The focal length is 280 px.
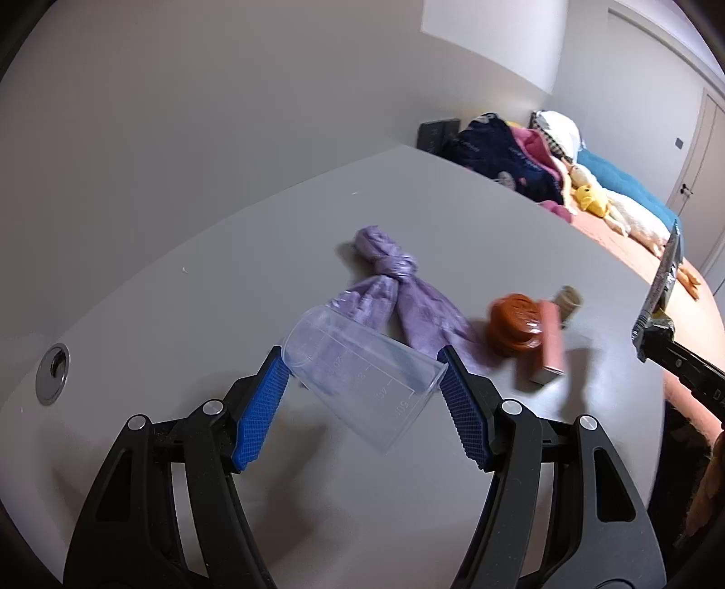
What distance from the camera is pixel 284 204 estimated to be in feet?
0.962

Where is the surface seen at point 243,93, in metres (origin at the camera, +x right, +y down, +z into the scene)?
(-0.114, -0.182, 0.197)

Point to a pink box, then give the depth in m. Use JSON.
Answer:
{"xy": [550, 340], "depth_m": 0.169}

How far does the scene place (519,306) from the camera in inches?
6.77

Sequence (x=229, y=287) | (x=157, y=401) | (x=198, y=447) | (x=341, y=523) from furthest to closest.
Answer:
1. (x=229, y=287)
2. (x=157, y=401)
3. (x=341, y=523)
4. (x=198, y=447)

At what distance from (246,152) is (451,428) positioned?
29.7 cm

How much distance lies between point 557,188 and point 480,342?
1.573 feet

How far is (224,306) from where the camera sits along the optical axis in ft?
0.638

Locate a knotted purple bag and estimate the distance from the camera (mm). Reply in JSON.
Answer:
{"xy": [399, 290], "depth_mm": 205}

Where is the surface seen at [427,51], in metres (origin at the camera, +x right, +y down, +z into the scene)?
(0.105, -0.396, 0.335)

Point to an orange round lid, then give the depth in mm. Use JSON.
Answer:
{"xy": [514, 328], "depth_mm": 162}

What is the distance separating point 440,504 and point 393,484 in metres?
0.030

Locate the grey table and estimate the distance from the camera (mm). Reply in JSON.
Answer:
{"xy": [181, 317], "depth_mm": 183}

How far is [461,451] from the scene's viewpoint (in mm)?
137

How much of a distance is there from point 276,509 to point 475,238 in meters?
0.289

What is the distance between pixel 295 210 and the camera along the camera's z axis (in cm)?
28.5

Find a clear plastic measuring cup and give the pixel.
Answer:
(362,380)

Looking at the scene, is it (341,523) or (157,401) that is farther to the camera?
(157,401)

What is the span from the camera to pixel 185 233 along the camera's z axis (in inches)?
9.30

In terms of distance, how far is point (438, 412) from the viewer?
153mm

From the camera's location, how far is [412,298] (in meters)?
0.200

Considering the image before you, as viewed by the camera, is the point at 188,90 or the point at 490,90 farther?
the point at 490,90
